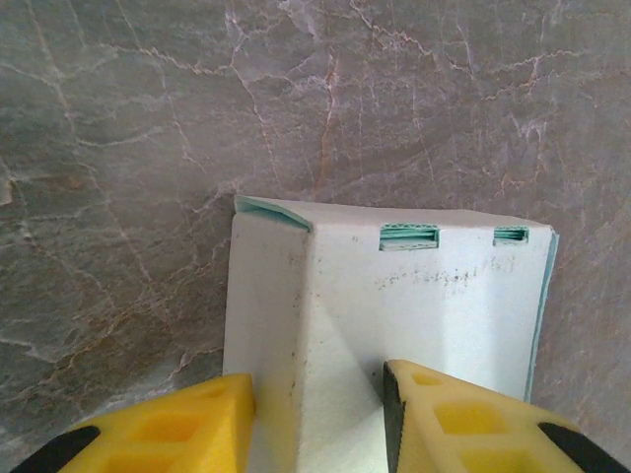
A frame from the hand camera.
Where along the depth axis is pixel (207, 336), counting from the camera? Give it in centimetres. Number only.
11.0
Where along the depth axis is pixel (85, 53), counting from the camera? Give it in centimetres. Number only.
8.3
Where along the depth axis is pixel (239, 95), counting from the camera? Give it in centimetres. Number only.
10.4
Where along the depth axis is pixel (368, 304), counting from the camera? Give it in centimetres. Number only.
8.6
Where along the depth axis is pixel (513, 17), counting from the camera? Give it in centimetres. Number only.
16.8
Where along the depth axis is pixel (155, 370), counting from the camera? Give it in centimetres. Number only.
10.3
